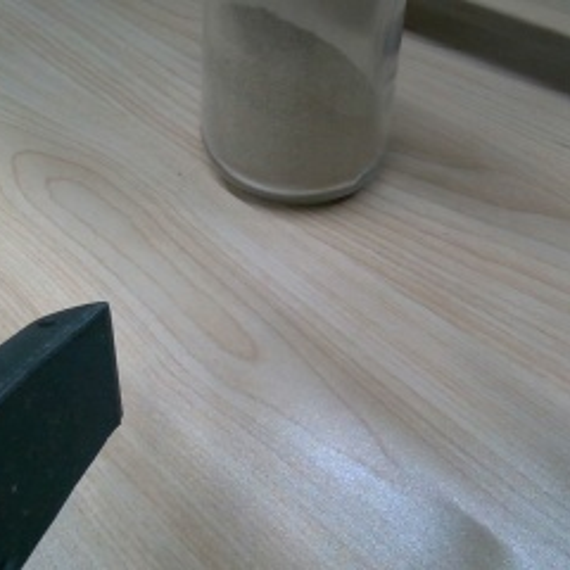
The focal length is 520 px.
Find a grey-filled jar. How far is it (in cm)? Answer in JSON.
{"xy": [302, 100], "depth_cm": 15.2}
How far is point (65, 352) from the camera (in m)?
0.073
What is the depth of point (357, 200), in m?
0.181
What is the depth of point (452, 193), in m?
0.188
